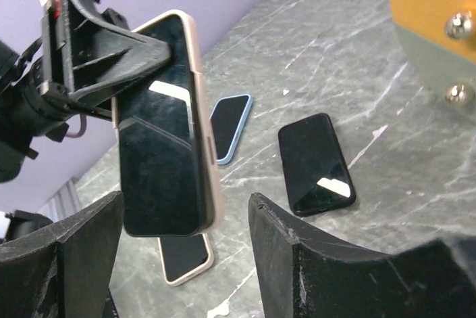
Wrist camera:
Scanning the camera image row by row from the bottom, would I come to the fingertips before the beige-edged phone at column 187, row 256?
No.

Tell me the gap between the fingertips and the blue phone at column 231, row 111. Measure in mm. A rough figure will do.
The blue phone at column 231, row 111 lies roughly 406mm from the fingertips.

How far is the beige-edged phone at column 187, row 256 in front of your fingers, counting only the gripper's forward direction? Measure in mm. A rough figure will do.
Along where the gripper points, the separation between its tips and the beige-edged phone at column 187, row 256 is 75mm.

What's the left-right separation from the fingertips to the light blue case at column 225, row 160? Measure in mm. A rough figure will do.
I need to move sideways to line up with the light blue case, and the move is 49mm to the right.

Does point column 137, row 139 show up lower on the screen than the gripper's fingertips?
No.

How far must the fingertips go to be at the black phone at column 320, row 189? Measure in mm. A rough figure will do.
Distance from the claw tips to the black phone at column 320, row 189 is estimated at 254mm.

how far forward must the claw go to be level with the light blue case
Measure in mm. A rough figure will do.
The along-axis distance from the fingertips to the light blue case works out to 224mm.

